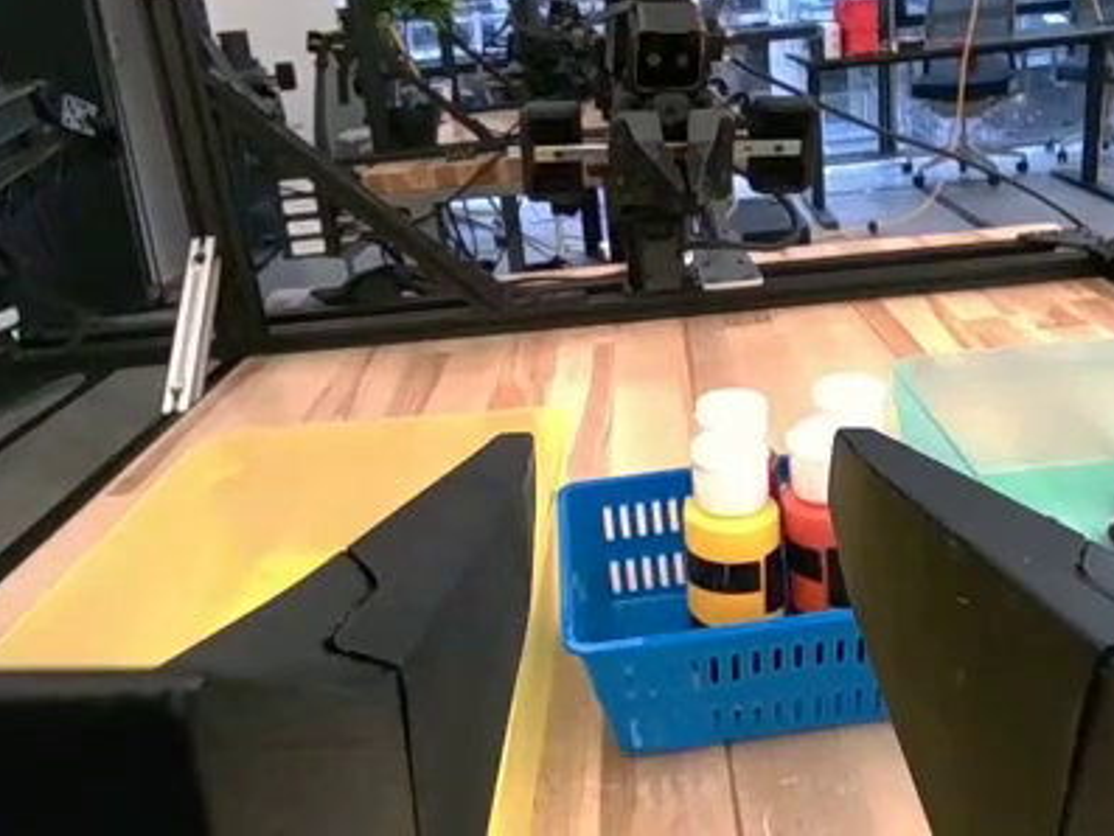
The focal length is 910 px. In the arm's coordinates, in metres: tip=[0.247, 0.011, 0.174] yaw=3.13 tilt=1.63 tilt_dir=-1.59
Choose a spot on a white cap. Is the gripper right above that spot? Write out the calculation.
White cap: pixel (728, 455)
Where the gripper would land: below the picture
Gap right in the picture ≈ 0.017 m
Gap up in the picture ≈ 0.185 m
Picture right, in the arm's axes = (cos(yaw), sin(yaw)) = (cos(3.13), sin(3.13)) = (-1.000, 0.012)
Picture up, in the arm's axes = (-sin(yaw), cos(yaw)) = (-0.012, -1.000)
Move = gap right * picture right + gap up * picture up = 0.017 * (-1.000, 0.012) + 0.185 * (-0.012, -1.000) = (-0.019, -0.185) m
New position = tip + move = (0.247, 0.011) + (-0.019, -0.185) = (0.228, -0.174) m
Distance to move = sqrt((-0.019)^2 + (-0.185)^2) = 0.186 m
Lined up (within 0.02 m)? 0.186 >= 0.02, so no
